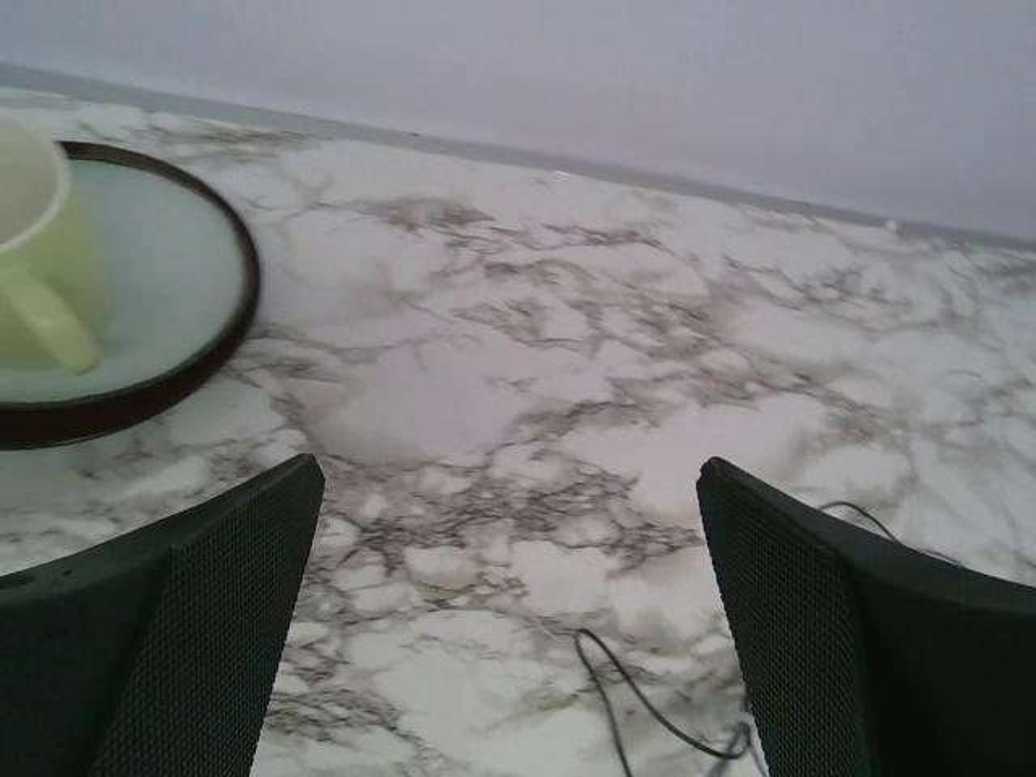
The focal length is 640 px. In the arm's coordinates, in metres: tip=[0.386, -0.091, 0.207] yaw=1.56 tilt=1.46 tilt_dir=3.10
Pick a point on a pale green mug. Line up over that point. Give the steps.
Pale green mug: pixel (52, 271)
Where the gripper would land: (389, 639)
Gap right in the image ≈ -0.158 m
Gap up in the image ≈ 0.112 m
Image right, in the arm's axes = (cos(yaw), sin(yaw)) = (cos(1.56), sin(1.56)) = (0.011, 1.000)
Image up, in the arm's axes = (-sin(yaw), cos(yaw)) = (-1.000, 0.011)
Move = gap right × image right + gap up × image up = -0.158 × (0.011, 1.000) + 0.112 × (-1.000, 0.011) = (-0.114, -0.157) m
Goal = tip + move = (0.386, -0.091) + (-0.114, -0.157) = (0.272, -0.248) m
Length of the move = √((-0.114)² + (-0.157)²) = 0.194 m
Lined up to begin with (within 0.02 m)? 0.194 ≥ 0.02, so no
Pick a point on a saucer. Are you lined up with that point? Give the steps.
Saucer: pixel (182, 259)
Where the gripper would land: (389, 639)
Gap right in the image ≈ -0.143 m
Gap up in the image ≈ 0.195 m
Image right, in the arm's axes = (cos(yaw), sin(yaw)) = (cos(1.56), sin(1.56)) = (0.011, 1.000)
Image up, in the arm's axes = (-sin(yaw), cos(yaw)) = (-1.000, 0.011)
Move = gap right × image right + gap up × image up = -0.143 × (0.011, 1.000) + 0.195 × (-1.000, 0.011) = (-0.197, -0.141) m
Goal = tip + move = (0.386, -0.091) + (-0.197, -0.141) = (0.189, -0.232) m
Length of the move = √((-0.197)² + (-0.141)²) = 0.242 m
Lined up (within 0.02 m)? 0.242 ≥ 0.02, so no
